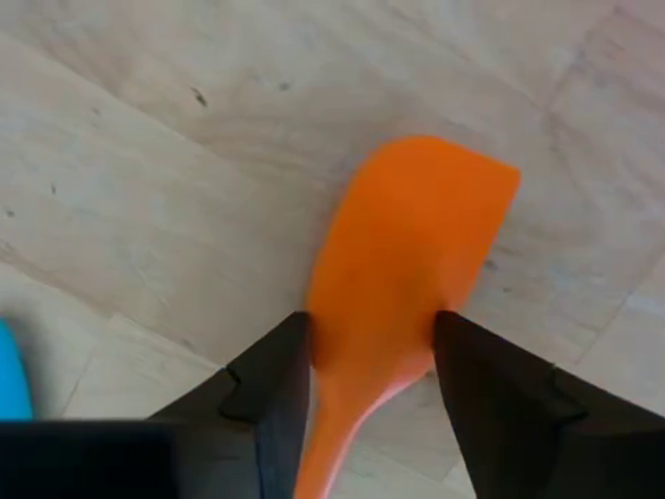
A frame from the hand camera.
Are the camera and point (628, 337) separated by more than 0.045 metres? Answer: yes
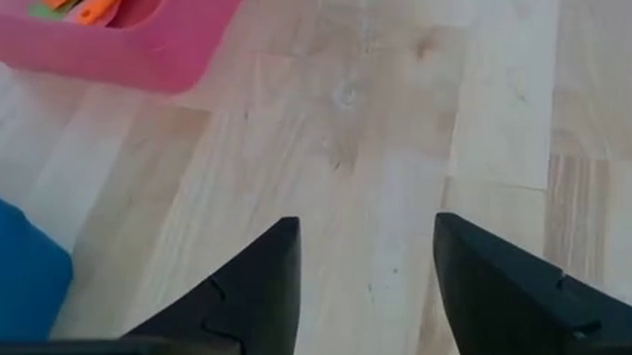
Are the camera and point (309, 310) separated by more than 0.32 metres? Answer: no
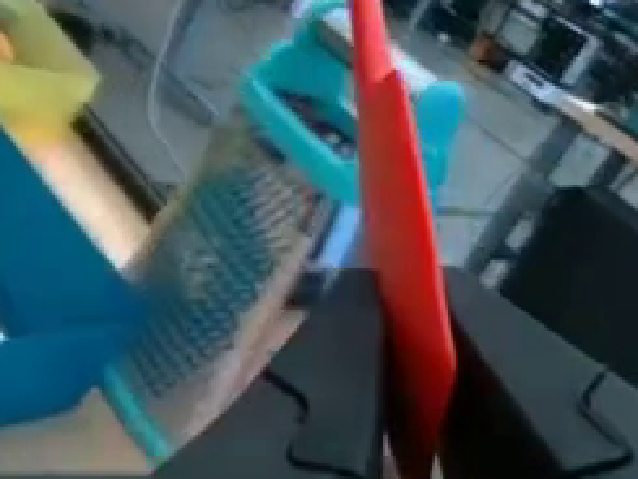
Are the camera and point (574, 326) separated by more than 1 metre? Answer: yes
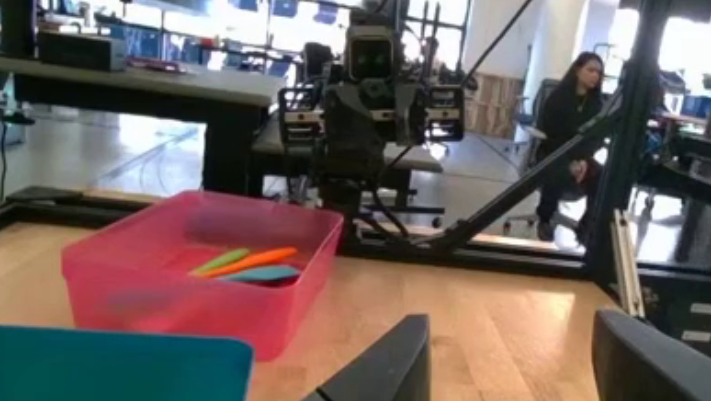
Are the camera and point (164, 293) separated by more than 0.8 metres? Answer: no
